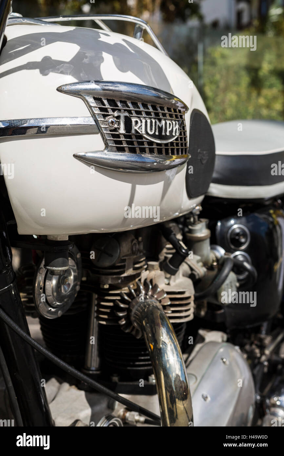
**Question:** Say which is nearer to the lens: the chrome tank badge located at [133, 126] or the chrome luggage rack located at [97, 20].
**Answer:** The chrome tank badge.

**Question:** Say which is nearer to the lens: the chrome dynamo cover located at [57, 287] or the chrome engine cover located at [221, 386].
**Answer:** The chrome dynamo cover.

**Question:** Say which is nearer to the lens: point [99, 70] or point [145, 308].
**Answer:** Point [99, 70].

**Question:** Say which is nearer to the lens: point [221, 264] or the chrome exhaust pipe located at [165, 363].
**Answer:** The chrome exhaust pipe located at [165, 363].

